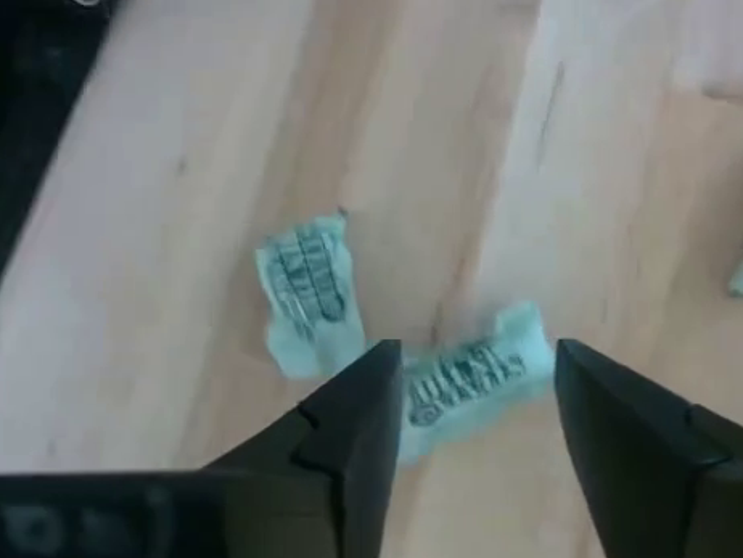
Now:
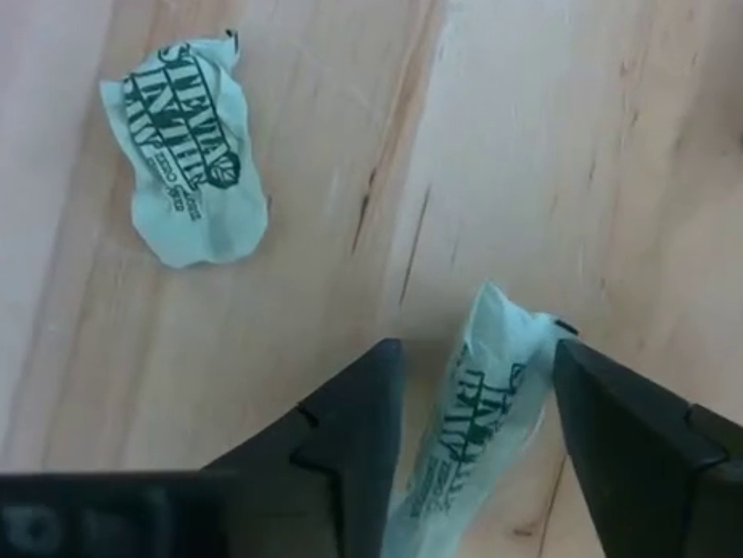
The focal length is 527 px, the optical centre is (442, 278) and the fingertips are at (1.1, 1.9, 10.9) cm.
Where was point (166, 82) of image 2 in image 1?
[300, 250]
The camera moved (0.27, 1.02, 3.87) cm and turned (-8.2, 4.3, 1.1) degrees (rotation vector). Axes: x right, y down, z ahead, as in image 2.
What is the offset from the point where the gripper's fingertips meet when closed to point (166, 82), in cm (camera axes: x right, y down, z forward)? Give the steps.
In image 1: (300, 250)
Lens distortion: small
Without the rotation = (300, 250) rotated by (8.2, -4.3, -1.1) degrees = (252, 175)
Parallax in y = 175 - 82 = 93 px
Pixels from centre = 175 - 278 = -103 px
Depth = (focal length * move down - pixels from centre * move ahead) / parallax = (527 * 1.02 - (-103) * 3.87) / 93 = (537.54 - (-398.61)) / 93 = 936.15 / 93 = 10.1 cm
Right of the camera = (x - centre x) * depth / focal length = (166 - 442) * 10.1 / 527 = -5.3 cm
Down from the camera = (y - centre y) * depth / focal length = (82 - 278) * 10.1 / 527 = -3.8 cm
From the fingertips = (right, down, depth) - fingertips = (-5.3, -3.8, 10.1) - (1.1, 1.9, 10.9) = (-6.4, -5.7, -0.8) cm
If I closed now, would that point be between the fingertips? no
